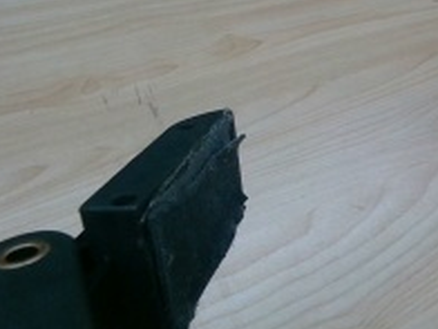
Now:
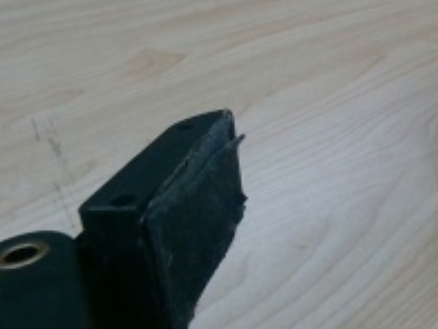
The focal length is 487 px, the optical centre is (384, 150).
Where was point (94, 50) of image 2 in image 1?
[186, 33]
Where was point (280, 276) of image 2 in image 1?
[341, 230]
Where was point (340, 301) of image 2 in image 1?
[393, 255]
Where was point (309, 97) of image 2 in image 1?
[370, 83]
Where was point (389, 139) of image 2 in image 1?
out of view
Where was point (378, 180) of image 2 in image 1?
[430, 157]
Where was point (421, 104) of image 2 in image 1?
out of view
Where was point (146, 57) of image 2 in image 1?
[229, 40]
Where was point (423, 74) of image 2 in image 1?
out of view
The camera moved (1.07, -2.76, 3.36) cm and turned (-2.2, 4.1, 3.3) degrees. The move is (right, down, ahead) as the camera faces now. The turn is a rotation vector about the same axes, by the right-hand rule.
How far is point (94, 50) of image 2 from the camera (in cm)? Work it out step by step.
Same point in image 1: (186, 33)
Lens distortion: small
With the camera's turn undone = (186, 33) rotated by (2.2, -4.1, -3.3) degrees = (135, 22)
Parallax in x = 135 - 94 = 41 px
Pixels from centre = 135 - 384 = -249 px
Depth = (focal length × move right - pixels from centre × move ahead) / parallax = (487 × 1.07 - (-249) × 3.36) / 41 = (521.09 - (-836.64)) / 41 = 1357.73 / 41 = 33.1 cm
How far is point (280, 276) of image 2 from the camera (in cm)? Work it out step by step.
Same point in image 1: (341, 230)
Lens distortion: small
With the camera's turn undone = (341, 230) rotated by (2.2, -4.1, -3.3) degrees = (310, 215)
Parallax in y = 215 - 276 = -61 px
Pixels from centre = 215 - 150 = 65 px
Depth = (focal length × move down - pixels from centre × move ahead) / parallax = (487 × (-2.76) - 65 × 3.36) / (-61) = (-1344.12 - 218.4) / (-61) = -1562.52 / (-61) = 25.6 cm
